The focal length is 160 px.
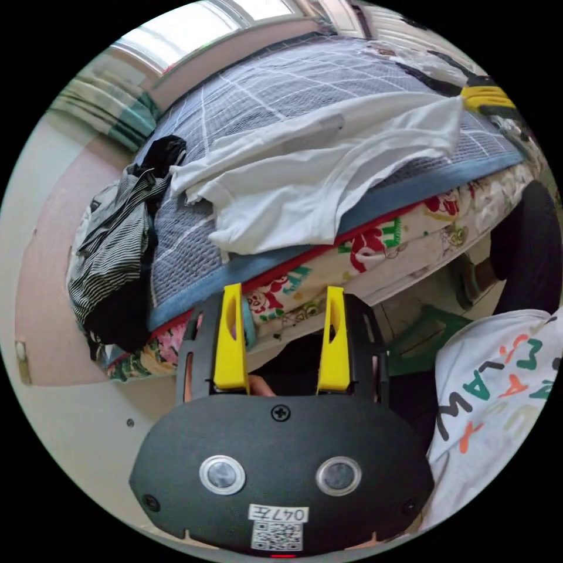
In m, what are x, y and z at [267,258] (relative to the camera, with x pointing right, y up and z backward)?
(-0.018, 0.029, -0.174)

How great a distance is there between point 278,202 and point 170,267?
0.650ft

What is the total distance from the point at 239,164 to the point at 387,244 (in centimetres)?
22.8

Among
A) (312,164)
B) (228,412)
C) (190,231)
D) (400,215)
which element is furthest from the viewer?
(190,231)

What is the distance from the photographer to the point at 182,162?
0.302m

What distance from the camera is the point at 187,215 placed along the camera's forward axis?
0.782 feet

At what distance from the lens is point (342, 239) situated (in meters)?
0.152

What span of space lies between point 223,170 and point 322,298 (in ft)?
0.773

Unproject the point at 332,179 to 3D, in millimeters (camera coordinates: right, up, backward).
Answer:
(55, 120, -161)

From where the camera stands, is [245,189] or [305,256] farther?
[245,189]

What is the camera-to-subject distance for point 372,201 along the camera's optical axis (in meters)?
0.142

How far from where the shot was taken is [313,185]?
0.551ft

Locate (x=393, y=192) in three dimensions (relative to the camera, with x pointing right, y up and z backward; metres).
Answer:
(0.116, 0.098, -0.136)

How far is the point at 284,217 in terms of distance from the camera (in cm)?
17.5

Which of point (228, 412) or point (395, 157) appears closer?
point (228, 412)

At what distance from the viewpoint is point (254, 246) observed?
0.595ft

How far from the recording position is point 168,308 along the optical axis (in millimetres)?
216

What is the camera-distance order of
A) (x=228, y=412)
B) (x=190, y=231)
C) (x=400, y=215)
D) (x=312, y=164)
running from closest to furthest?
(x=228, y=412), (x=400, y=215), (x=312, y=164), (x=190, y=231)

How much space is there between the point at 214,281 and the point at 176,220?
0.166 meters

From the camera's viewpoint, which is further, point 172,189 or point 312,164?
point 172,189

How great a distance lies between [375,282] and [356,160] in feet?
0.492

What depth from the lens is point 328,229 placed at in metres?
0.148

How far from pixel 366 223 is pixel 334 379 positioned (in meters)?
0.142
